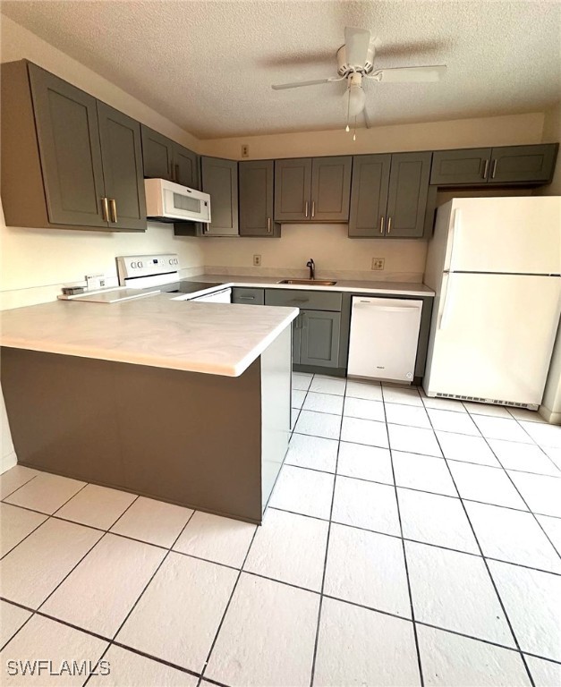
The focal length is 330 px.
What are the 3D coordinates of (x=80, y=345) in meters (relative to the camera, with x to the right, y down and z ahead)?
(-0.71, 0.01, 1.17)

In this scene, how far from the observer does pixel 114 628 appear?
1.08 m

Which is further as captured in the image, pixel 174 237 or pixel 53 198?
pixel 174 237

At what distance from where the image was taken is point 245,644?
1.04m

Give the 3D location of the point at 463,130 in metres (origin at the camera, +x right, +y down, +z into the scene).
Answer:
(1.61, -1.88, 2.91)

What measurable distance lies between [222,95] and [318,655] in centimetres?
322

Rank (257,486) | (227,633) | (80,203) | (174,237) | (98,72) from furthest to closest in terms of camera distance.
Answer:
1. (174,237)
2. (98,72)
3. (80,203)
4. (257,486)
5. (227,633)

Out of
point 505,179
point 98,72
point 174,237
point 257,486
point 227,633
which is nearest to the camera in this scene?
point 227,633

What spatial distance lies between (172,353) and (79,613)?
37.3 inches

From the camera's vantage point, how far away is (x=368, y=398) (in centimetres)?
271

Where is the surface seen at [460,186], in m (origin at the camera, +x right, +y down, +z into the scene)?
(1.54, -1.35, 2.83)

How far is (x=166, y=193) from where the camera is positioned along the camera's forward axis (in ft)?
7.87

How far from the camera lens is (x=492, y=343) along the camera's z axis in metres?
2.46

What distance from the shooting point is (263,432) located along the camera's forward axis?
1376 mm

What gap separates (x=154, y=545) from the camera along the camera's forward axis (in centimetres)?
137

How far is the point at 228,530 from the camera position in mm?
1437

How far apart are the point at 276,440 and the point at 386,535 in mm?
632

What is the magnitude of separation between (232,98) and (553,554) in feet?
10.9

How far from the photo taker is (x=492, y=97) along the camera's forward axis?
248cm

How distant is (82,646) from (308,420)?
159 centimetres

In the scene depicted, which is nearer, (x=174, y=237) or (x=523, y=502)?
(x=523, y=502)

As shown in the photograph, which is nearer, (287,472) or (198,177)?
(287,472)

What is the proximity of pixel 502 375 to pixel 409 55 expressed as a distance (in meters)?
2.22
